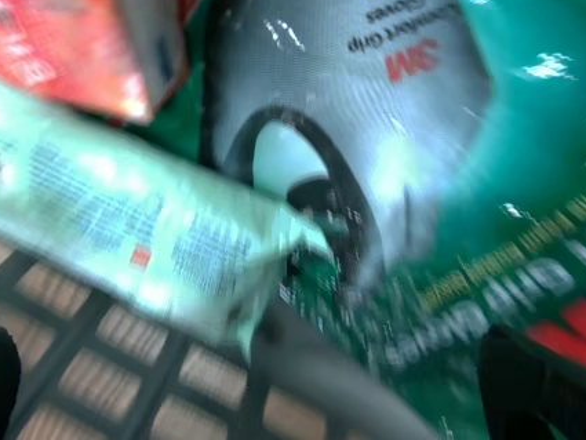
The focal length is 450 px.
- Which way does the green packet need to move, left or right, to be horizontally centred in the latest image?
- Right
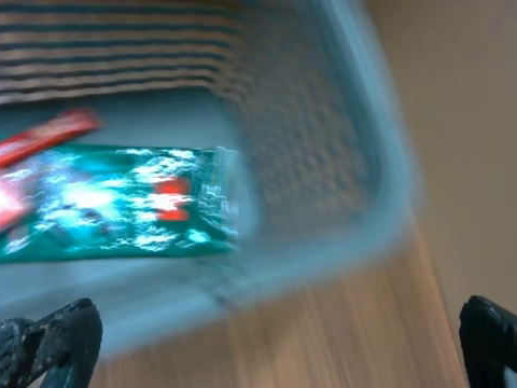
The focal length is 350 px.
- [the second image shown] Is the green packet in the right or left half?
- Left
